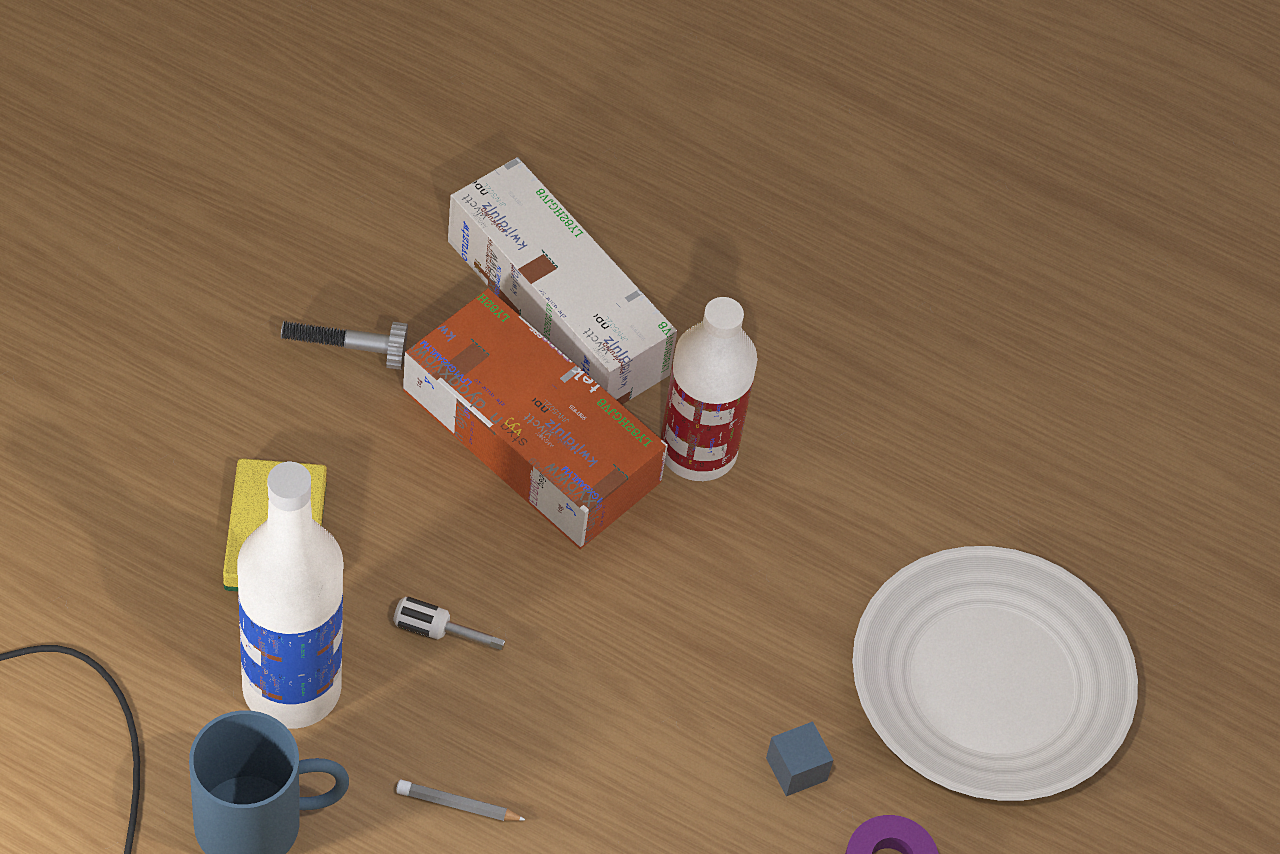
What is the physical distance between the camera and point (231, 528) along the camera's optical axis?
250.9 centimetres

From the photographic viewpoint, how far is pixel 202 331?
8.644 ft

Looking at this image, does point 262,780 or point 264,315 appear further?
point 264,315

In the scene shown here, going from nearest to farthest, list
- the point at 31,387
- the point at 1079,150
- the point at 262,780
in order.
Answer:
the point at 262,780 → the point at 31,387 → the point at 1079,150

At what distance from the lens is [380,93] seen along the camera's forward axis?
2783 mm

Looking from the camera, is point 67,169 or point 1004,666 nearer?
point 1004,666

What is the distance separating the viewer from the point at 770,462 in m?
2.613

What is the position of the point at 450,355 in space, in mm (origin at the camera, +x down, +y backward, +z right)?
(-57, -2572, -152)

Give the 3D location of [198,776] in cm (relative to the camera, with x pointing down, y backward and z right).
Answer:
(25.7, -235.9, -32.4)

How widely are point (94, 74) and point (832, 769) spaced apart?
35.08 inches

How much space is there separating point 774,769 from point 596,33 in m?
0.734

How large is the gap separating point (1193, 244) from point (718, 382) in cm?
52.2

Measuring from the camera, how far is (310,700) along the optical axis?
2416 mm

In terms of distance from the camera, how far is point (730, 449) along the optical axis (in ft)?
8.440

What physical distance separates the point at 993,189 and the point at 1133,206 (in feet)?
0.403

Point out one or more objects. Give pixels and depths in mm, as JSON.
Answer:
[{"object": "plate", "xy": [995, 673], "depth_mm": 2521}, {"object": "box", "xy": [534, 418], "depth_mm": 2547}]

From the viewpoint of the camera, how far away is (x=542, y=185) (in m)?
2.661

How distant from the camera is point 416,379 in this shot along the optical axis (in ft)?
8.488
